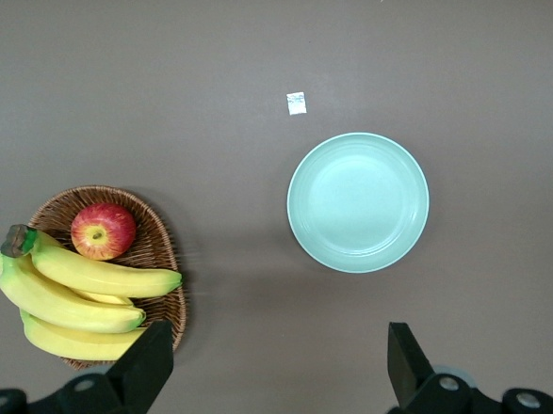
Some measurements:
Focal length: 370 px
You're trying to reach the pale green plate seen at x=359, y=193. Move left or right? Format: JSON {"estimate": "right"}
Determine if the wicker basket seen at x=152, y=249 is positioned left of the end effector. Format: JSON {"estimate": true}
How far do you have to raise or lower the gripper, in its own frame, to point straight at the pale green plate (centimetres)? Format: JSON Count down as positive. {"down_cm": -2.9}
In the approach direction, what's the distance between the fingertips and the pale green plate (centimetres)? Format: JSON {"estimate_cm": 36.3}
